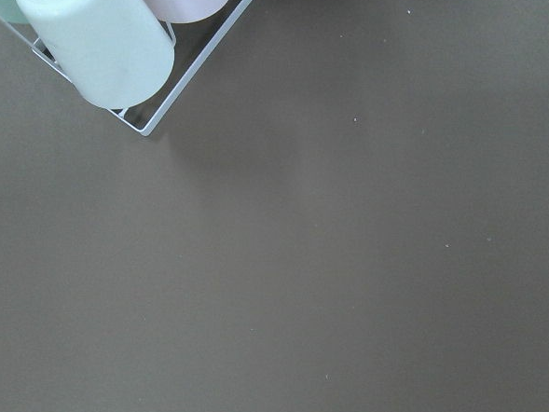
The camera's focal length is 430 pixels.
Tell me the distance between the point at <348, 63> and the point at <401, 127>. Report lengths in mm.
About 74 mm

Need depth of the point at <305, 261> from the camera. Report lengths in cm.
About 37.6 cm

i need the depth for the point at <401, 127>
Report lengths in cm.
About 38.6 cm

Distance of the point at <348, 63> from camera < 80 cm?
Yes

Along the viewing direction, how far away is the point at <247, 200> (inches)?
About 15.1 in

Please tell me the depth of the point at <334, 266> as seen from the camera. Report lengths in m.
About 0.375 m

